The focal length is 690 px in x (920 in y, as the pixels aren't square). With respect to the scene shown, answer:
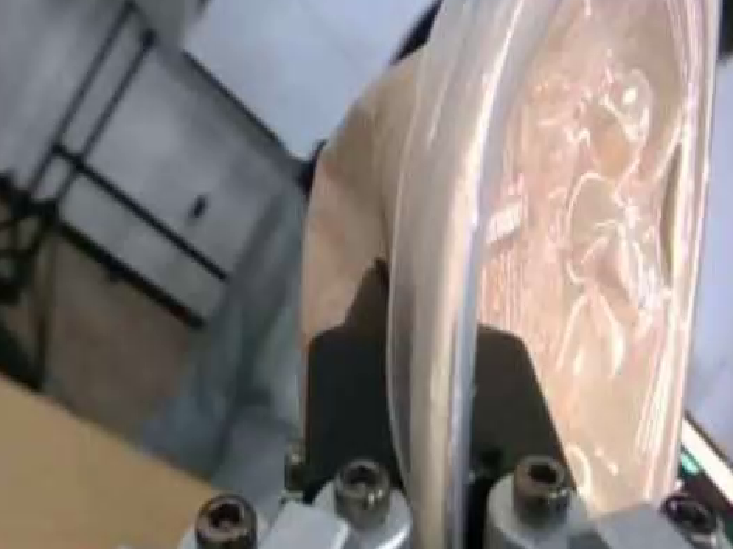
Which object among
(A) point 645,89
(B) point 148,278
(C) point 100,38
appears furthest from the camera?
(B) point 148,278

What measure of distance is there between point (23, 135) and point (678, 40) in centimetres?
286.2

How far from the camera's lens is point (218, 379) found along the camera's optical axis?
129.3 cm

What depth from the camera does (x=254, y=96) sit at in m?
2.711

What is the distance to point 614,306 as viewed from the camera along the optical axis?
0.654 feet

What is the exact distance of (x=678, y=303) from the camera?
203 millimetres

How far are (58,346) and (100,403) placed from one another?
0.214 m

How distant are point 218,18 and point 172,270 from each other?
0.870 metres

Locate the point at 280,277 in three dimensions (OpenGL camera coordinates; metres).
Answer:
(-0.150, -0.005, -1.183)

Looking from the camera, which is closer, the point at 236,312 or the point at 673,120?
the point at 673,120

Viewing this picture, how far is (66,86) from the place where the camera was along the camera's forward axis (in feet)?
8.722

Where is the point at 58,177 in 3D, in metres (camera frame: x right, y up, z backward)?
(-1.238, 0.290, -2.709)

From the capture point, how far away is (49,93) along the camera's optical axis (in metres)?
2.642

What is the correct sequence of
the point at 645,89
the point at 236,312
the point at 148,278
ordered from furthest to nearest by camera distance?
the point at 148,278
the point at 236,312
the point at 645,89

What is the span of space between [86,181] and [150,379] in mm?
689

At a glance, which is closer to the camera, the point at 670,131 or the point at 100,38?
the point at 670,131

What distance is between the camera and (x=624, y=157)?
0.198 m

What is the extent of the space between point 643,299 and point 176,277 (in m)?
2.964

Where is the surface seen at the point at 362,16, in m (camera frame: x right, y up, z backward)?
(-0.015, 0.768, -2.762)

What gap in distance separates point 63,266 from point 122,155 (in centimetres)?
42.3

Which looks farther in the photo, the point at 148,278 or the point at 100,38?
the point at 148,278

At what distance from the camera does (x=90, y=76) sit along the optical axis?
8.448 feet

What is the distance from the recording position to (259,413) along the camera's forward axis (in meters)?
1.174
